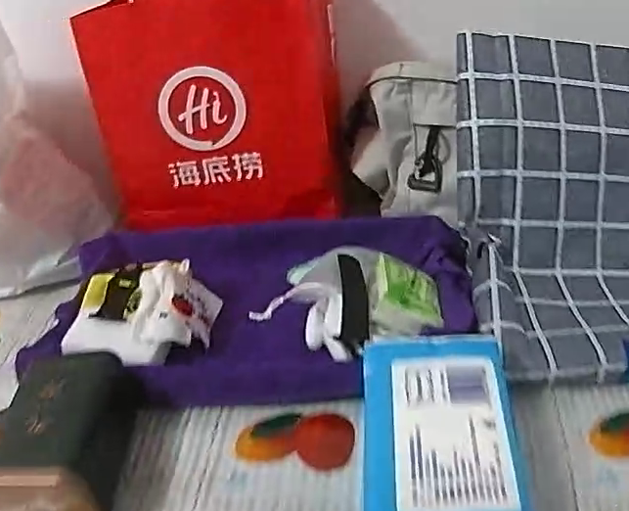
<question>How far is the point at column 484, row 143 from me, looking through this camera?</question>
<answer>48.5 cm</answer>
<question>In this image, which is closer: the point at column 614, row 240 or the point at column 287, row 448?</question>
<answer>the point at column 287, row 448</answer>
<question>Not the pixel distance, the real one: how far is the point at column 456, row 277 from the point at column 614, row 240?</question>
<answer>15.5 cm</answer>
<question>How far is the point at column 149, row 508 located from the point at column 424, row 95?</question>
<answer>42.2 cm</answer>
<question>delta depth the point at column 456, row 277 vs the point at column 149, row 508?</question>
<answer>11.7 cm</answer>
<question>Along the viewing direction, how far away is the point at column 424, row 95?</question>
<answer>54.8 cm</answer>
